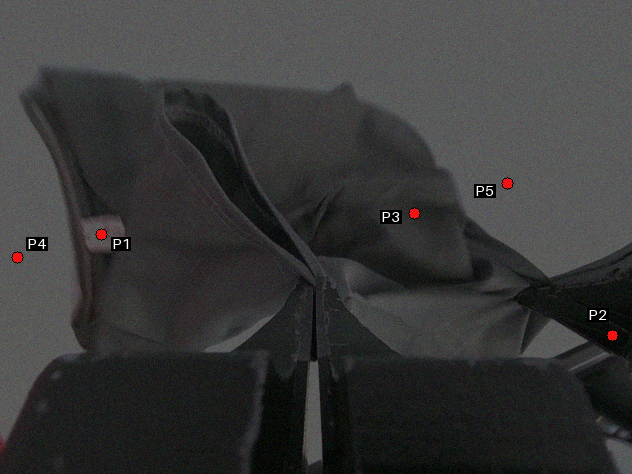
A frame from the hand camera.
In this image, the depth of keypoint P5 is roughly 458 mm.
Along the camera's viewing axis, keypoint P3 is 347 mm out.
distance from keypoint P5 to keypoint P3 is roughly 184 mm
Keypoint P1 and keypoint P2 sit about 382 mm from each other.
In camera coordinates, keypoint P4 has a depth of 287 mm.
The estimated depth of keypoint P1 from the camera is 300 mm.
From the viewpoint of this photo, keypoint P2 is 266 mm away.
